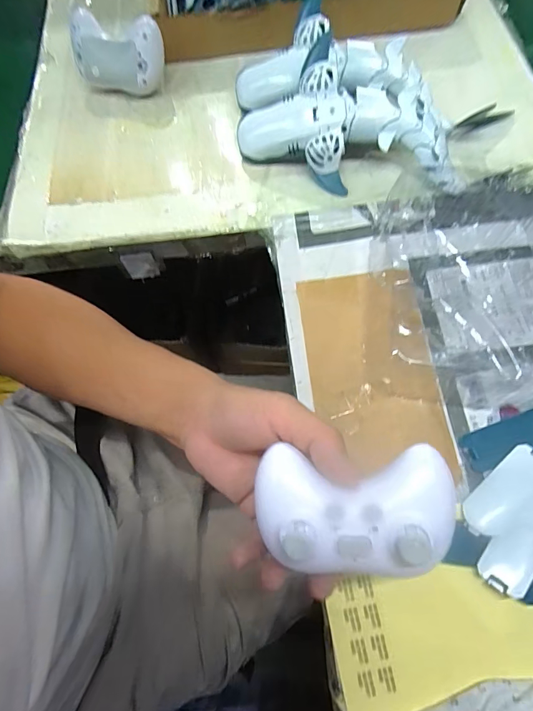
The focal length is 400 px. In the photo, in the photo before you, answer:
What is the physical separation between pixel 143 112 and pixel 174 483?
1.466 ft

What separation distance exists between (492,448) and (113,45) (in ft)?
1.949

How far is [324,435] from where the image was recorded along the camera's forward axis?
23.8cm

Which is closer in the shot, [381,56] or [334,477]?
[334,477]

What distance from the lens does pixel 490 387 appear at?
1.152 feet

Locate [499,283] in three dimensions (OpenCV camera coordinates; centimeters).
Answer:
(22.8, -7.0, 39.2)

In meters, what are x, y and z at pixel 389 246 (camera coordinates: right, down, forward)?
(0.122, -0.107, 0.399)

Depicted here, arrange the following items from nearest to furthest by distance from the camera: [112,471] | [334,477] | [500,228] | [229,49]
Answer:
[334,477], [500,228], [112,471], [229,49]

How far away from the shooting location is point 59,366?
1.075 feet

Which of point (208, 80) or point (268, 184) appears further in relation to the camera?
point (208, 80)

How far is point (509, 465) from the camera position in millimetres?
322

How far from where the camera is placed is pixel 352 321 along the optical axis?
37.7cm

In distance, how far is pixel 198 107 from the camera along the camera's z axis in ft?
1.626

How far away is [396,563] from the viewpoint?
21.2cm

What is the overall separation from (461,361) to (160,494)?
1.219 feet

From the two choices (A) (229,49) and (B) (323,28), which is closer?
(B) (323,28)

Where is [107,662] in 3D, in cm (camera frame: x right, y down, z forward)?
(-15.8, 30.5, 38.9)

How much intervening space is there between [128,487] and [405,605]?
30.1 cm

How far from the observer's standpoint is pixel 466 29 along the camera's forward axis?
0.517 meters

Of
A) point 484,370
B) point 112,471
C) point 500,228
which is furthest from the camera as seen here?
point 112,471

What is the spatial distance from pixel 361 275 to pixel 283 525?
10.33 inches

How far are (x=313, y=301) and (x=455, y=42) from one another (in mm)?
418

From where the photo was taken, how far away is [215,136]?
1.555 feet
